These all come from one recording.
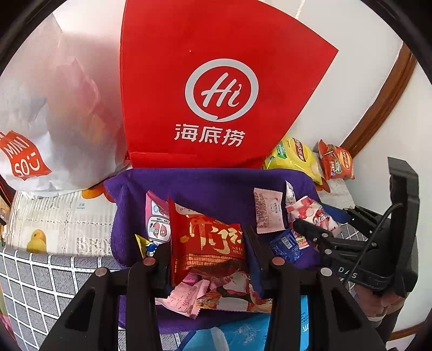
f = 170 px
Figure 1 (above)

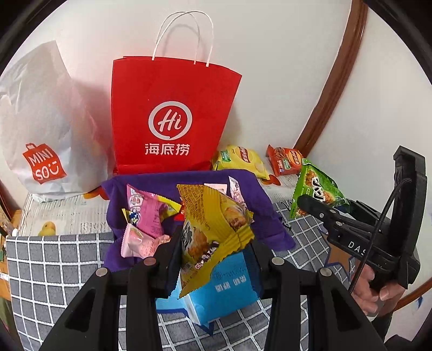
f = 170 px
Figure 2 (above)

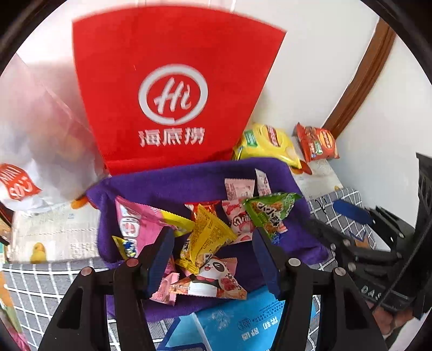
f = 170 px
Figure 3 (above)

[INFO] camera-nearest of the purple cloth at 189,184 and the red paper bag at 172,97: the red paper bag
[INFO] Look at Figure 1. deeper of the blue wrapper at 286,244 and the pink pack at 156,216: the blue wrapper
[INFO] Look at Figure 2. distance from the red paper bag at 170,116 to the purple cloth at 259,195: 0.270 m
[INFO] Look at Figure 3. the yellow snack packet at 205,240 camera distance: 0.183 m
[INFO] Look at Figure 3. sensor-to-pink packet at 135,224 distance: 0.162 m
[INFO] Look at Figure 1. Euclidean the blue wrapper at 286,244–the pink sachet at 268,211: 0.062 m
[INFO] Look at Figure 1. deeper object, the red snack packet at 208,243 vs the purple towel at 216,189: the purple towel
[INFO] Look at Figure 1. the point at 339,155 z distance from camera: 0.417 m
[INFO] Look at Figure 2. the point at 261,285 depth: 0.065 m
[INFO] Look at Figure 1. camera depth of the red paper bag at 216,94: 0.166 m
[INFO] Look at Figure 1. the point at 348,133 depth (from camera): 0.439 m
